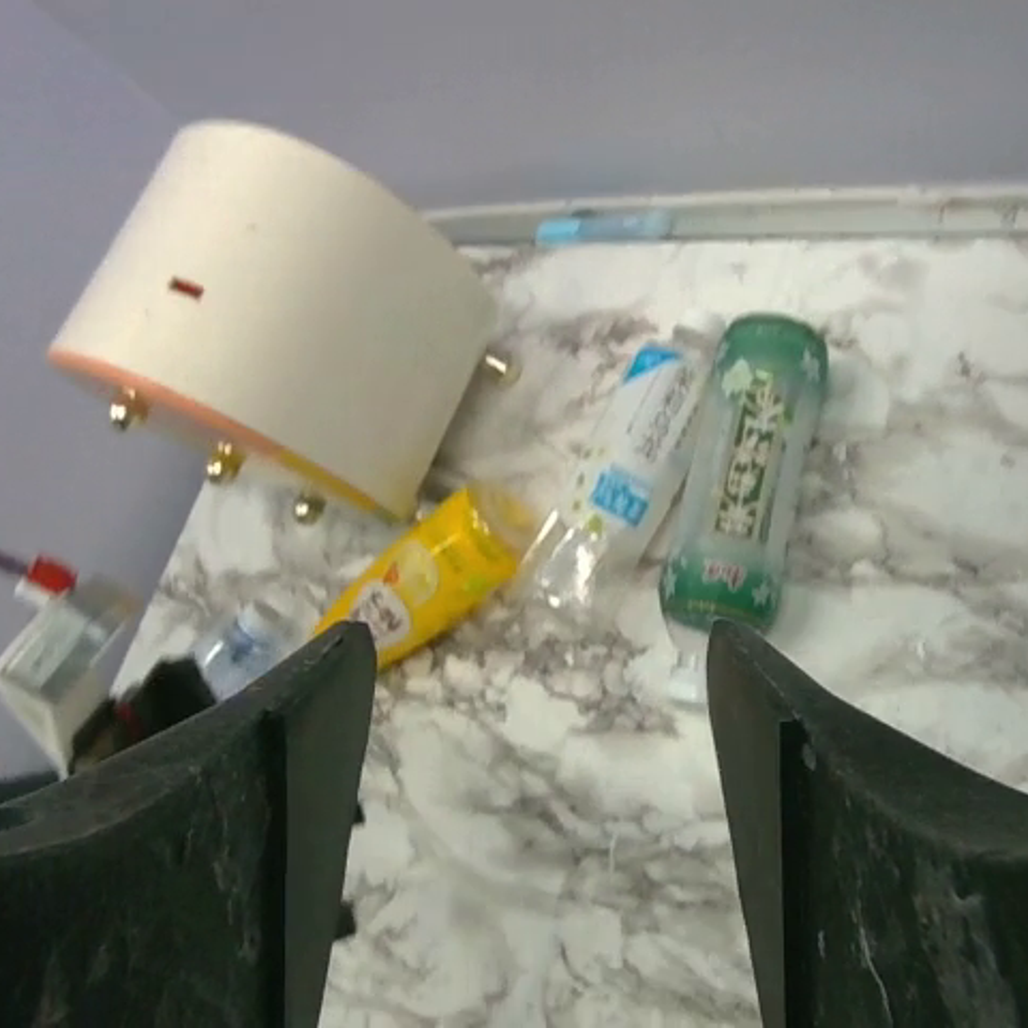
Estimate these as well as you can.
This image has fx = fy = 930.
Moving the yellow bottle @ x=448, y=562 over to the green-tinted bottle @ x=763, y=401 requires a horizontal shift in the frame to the right.
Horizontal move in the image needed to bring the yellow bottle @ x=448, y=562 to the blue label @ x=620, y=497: right.
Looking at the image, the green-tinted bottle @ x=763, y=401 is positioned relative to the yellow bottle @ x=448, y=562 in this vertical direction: up.
